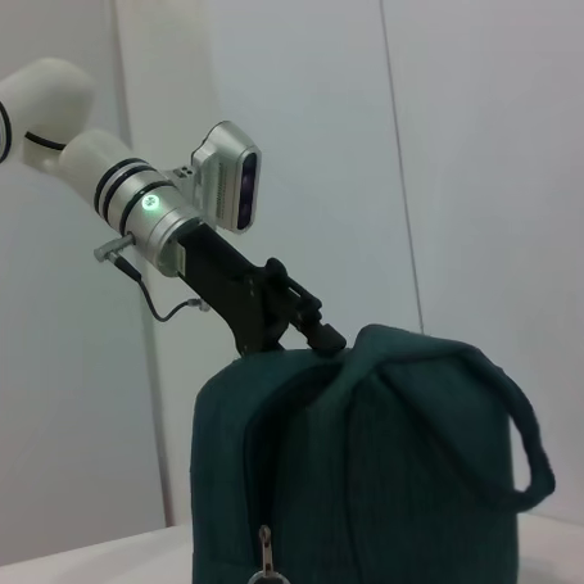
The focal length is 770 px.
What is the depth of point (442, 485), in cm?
45.4
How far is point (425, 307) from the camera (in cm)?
81.4
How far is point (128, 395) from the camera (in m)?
1.511
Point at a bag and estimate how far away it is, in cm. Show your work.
Pixel: (366, 456)
Endpoints: (191, 471), (551, 471)
Apparent span = 551 - 191 = 360 px
Physical span ≈ 22.2 cm
Distance from the camera = focal length · physical span / apparent span = 770 · 22.2 / 360 = 47.5 cm
